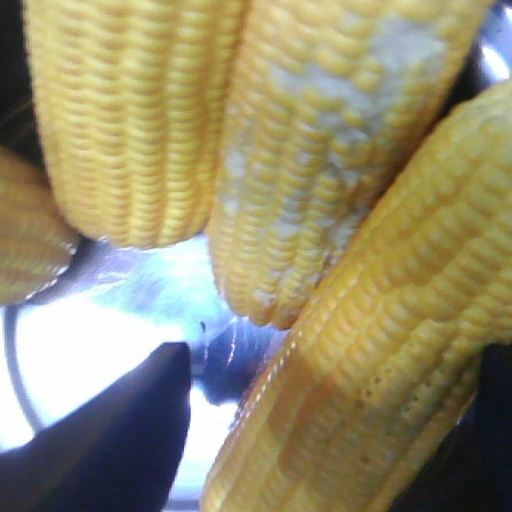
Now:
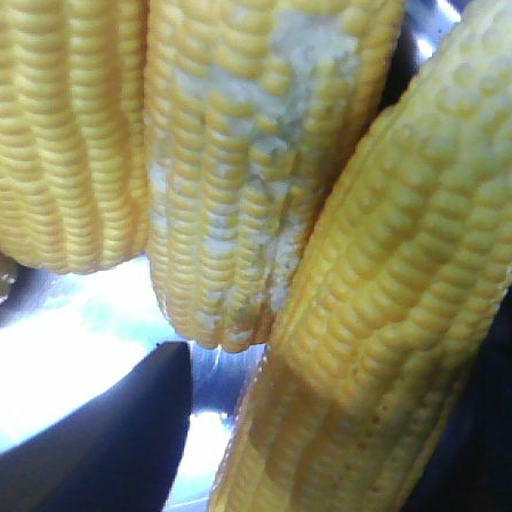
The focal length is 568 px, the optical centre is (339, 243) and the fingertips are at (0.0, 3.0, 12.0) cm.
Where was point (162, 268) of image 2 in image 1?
[226, 247]
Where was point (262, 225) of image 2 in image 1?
[330, 210]
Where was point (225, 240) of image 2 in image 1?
[293, 223]
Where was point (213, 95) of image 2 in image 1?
[306, 90]
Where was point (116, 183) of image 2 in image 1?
[187, 165]
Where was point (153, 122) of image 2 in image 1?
[239, 112]
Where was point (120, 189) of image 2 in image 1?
[190, 171]
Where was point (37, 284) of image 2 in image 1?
[95, 257]
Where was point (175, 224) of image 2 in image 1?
[246, 207]
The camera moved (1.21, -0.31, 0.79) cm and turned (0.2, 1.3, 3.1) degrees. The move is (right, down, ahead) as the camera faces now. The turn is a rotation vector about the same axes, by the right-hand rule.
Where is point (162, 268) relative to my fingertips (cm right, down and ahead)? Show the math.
Same point in image 1: (226, 247)
Lens distortion: small
Corrected for the turn = (226, 247) rotated by (-0.2, -1.3, -3.1) degrees = (213, 255)
Disparity in x = 213 - 162 = 51 px
Pixels from centre = 213 - 339 = -126 px
Depth = (focal length * move right - pixels from centre * move ahead) / disparity = (568 * 1.21 - (-126) * 0.79) / 51 = (687.28 - (-99.54)) / 51 = 786.82 / 51 = 15.4 cm
Right of the camera = (x - centre x) * depth / focal length = (162 - 339) * 15.4 / 568 = -4.8 cm
Down from the camera = (y - centre y) * depth / focal length = (268 - 243) * 15.4 / 568 = 0.7 cm
From the fingertips = (right, down, depth) - fingertips = (-4.8, 0.7, 15.4) - (0.0, 3.0, 12.0) = (-4.8, -2.3, 3.4) cm
Between the fingers? no
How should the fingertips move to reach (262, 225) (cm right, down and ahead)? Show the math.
Same point in image 1: (330, 210)
Lens distortion: small
Corrected for the turn = (330, 210) rotated by (-0.2, -1.3, -3.1) degrees = (315, 213)
Disparity in x = 315 - 262 = 53 px
Pixels from centre = 315 - 339 = -24 px
Depth = (focal length * move right - pixels from centre * move ahead) / disparity = (568 * 1.21 - (-24) * 0.79) / 53 = (687.28 - (-18.96)) / 53 = 706.24 / 53 = 13.3 cm
Right of the camera = (x - centre x) * depth / focal length = (262 - 339) * 13.3 / 568 = -1.8 cm
Down from the camera = (y - centre y) * depth / focal length = (225 - 243) * 13.3 / 568 = -0.4 cm
From the fingertips = (right, down, depth) - fingertips = (-1.8, -0.4, 13.3) - (0.0, 3.0, 12.0) = (-1.8, -3.4, 1.3) cm
Between the fingers? no
